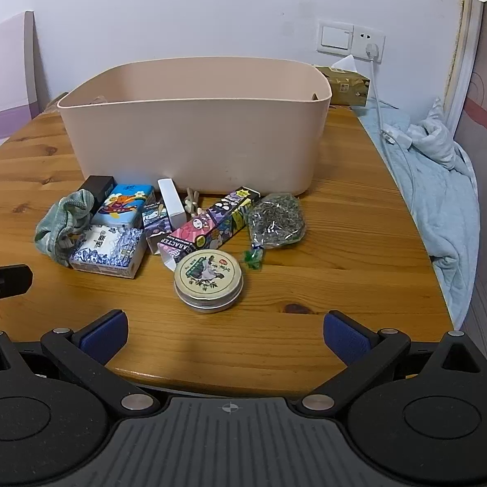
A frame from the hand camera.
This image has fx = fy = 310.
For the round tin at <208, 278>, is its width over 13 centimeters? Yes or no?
No
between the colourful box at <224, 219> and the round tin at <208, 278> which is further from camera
The colourful box
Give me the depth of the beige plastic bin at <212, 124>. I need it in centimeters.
26.3 centimeters
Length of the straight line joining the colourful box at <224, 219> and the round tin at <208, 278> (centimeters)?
6.7 centimeters
